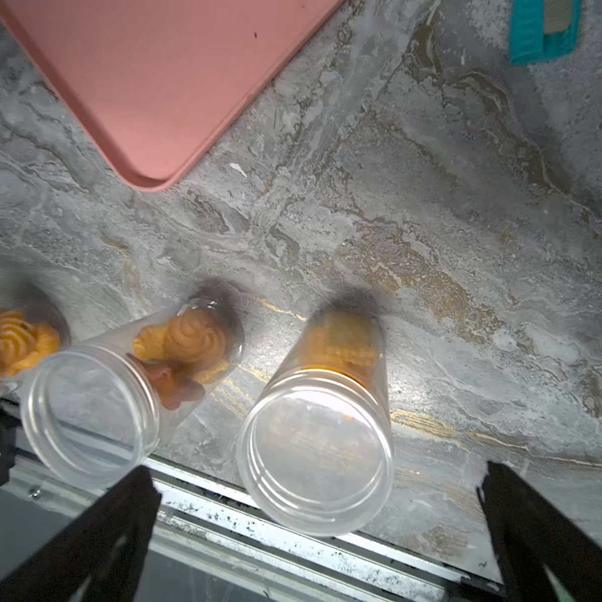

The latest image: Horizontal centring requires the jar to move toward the right.
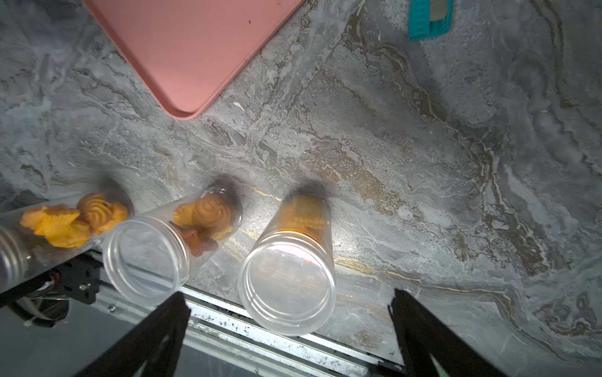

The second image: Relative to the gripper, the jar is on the left.
